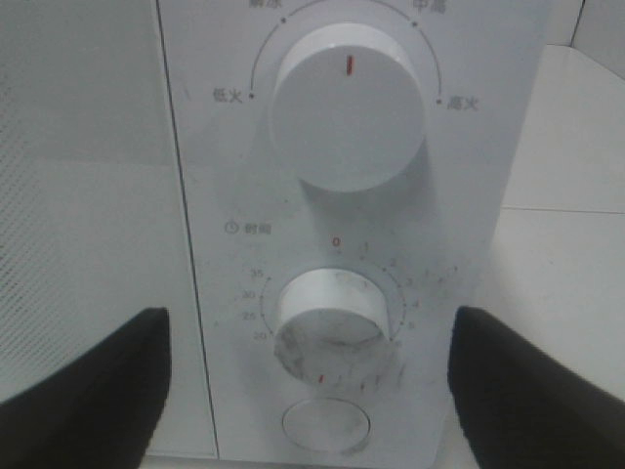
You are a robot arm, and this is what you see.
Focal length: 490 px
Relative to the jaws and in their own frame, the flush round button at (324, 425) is 1 cm right, 8 cm down and 5 cm forward.
